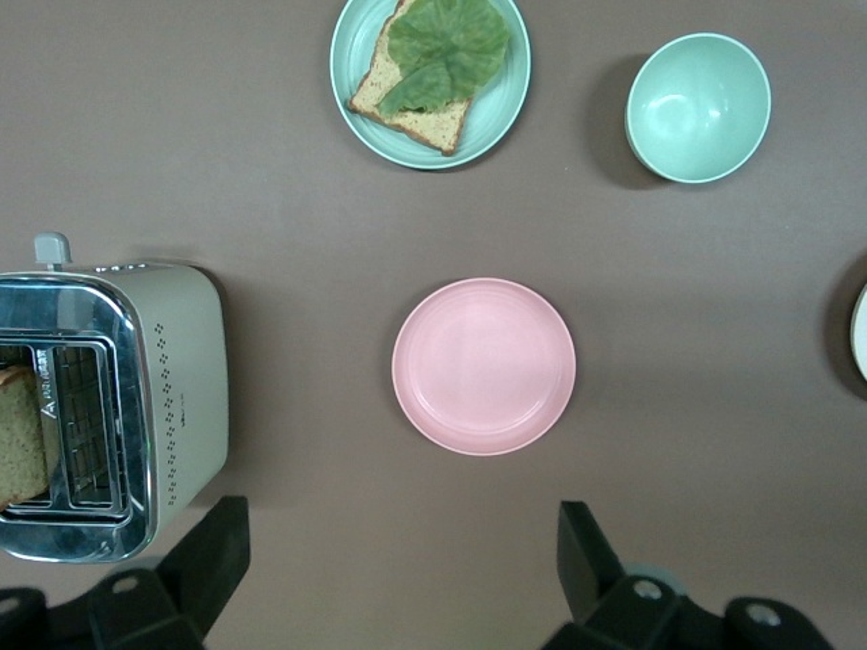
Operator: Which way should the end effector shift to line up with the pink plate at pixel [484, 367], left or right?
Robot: For the pink plate at pixel [484, 367], it's right.
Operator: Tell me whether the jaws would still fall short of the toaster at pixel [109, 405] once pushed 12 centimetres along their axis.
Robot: yep
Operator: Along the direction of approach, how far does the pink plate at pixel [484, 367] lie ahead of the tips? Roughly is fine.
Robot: Estimated 43 centimetres.
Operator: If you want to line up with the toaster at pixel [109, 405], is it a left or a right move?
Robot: Confirmed: left.
